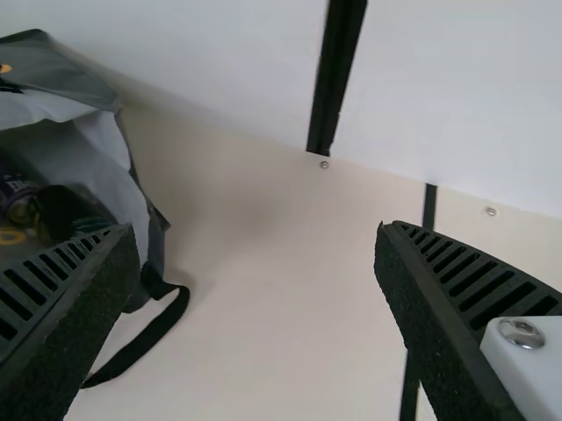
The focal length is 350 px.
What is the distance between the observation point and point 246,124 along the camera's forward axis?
1.823 feet

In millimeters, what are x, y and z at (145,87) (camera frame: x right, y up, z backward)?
(-220, 199, -553)

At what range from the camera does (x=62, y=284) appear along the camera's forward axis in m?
0.081

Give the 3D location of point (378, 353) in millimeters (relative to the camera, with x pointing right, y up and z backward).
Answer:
(113, -167, -399)

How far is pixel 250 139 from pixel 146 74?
7.39 inches

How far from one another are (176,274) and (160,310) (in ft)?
0.156

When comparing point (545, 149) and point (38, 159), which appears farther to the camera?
point (38, 159)

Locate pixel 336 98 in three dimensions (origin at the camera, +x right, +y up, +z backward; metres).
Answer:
(0.074, 0.149, -0.461)

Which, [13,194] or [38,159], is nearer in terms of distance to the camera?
[13,194]

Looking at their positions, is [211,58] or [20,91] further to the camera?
[211,58]

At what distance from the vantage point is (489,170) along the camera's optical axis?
47.9cm

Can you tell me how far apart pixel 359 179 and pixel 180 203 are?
0.271 m

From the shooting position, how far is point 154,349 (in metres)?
0.389

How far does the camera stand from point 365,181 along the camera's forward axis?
0.531m

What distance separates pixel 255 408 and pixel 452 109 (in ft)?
1.361

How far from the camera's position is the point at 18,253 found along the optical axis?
40.3cm

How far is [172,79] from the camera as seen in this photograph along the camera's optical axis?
0.521m

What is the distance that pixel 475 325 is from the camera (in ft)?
0.233

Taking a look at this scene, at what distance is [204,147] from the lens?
0.553 metres

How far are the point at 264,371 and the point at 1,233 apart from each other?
13.98 inches

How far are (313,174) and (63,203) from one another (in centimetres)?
33.9

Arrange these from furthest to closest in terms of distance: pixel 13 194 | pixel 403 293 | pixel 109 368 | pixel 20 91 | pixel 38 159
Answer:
pixel 38 159
pixel 13 194
pixel 109 368
pixel 20 91
pixel 403 293

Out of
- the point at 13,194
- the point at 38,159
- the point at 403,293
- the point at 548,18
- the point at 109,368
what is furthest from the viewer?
the point at 38,159
